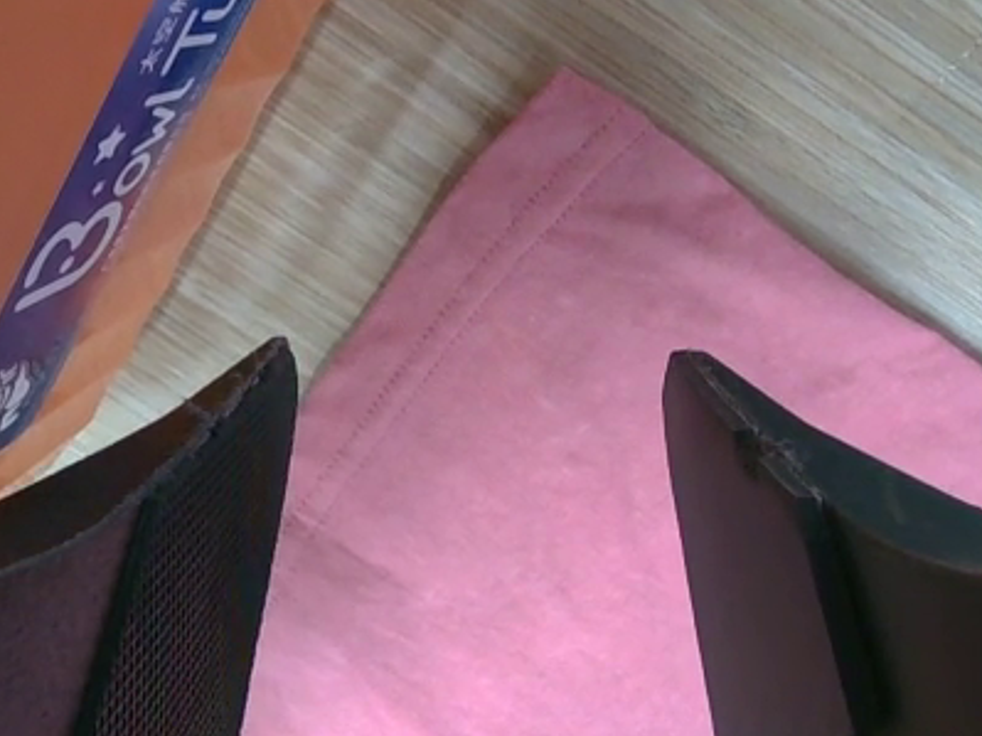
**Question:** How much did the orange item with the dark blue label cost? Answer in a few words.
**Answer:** Can't tell from the photo.

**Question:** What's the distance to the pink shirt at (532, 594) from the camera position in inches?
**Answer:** 8.8 inches

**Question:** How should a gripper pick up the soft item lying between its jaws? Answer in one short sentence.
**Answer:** Pinch a fold of the fabric gently and lift it slowly so it doesn't slip or snag.

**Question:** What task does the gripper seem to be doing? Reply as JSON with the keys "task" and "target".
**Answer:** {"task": "reaching to grasp or fold cloth", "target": "pink fabric"}

